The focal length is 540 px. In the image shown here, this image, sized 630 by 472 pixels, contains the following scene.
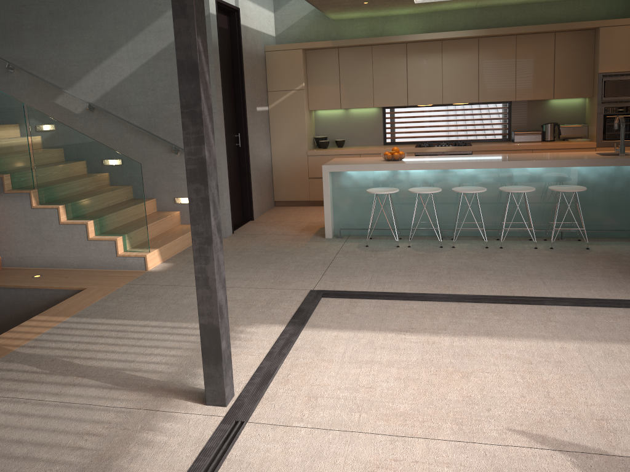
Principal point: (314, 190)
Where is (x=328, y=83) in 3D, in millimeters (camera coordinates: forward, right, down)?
(8598, 209, -1696)

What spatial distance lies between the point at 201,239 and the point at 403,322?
190 centimetres

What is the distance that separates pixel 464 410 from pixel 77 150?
461 cm

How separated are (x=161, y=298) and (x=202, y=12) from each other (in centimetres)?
286

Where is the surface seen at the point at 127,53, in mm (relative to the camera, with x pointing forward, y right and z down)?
(6830, -2354, -1718)

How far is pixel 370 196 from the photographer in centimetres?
661

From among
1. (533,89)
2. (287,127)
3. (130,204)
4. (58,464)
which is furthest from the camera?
(287,127)

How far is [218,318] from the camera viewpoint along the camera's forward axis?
2917mm

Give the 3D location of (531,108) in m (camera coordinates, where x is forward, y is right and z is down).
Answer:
(8.36, 3.33, -1.26)

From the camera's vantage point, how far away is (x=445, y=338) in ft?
12.4

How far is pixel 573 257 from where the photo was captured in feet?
17.7

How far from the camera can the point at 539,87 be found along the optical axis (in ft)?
26.0

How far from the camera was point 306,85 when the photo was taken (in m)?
8.59

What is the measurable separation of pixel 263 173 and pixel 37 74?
11.0 feet

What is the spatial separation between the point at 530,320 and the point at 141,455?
2802 mm

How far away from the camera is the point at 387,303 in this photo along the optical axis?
447cm

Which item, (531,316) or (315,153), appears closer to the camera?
(531,316)

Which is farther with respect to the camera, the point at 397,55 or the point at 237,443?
the point at 397,55

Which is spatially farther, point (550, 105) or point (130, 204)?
point (550, 105)

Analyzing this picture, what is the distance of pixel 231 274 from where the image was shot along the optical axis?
5393 mm

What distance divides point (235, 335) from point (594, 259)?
358cm

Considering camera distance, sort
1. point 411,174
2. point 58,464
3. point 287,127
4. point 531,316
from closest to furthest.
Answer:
point 58,464, point 531,316, point 411,174, point 287,127

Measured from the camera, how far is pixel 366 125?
8.97 metres
